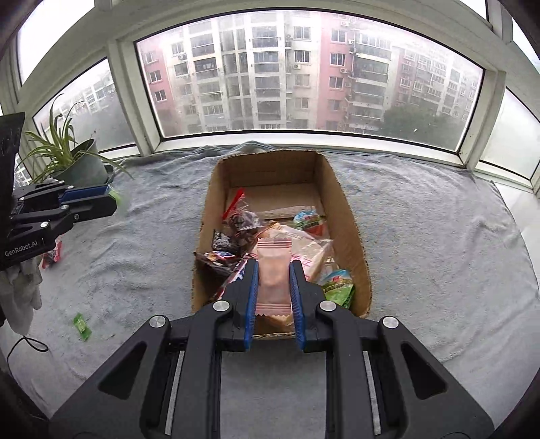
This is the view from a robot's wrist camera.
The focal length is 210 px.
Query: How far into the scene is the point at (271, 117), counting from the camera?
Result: 423 millimeters.
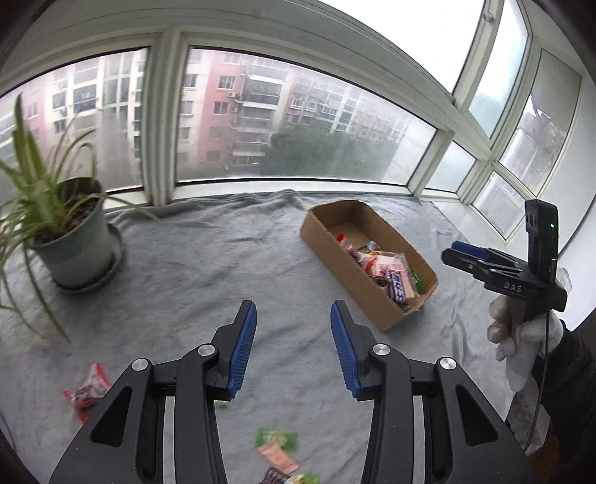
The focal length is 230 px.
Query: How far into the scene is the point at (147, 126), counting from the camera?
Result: 270 millimeters.
